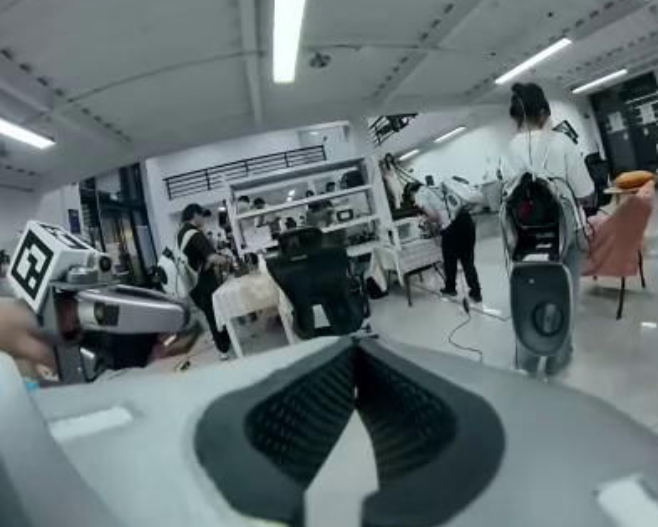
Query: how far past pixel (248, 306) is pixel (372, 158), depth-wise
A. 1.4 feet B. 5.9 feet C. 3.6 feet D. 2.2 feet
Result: C. 3.6 feet
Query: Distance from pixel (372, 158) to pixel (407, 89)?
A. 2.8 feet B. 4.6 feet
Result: B. 4.6 feet
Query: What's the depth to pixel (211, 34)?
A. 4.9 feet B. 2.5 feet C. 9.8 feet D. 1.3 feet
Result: A. 4.9 feet
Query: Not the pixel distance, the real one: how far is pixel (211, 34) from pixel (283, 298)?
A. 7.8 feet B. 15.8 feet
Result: A. 7.8 feet
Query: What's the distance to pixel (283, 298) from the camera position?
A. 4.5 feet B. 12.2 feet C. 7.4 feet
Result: C. 7.4 feet
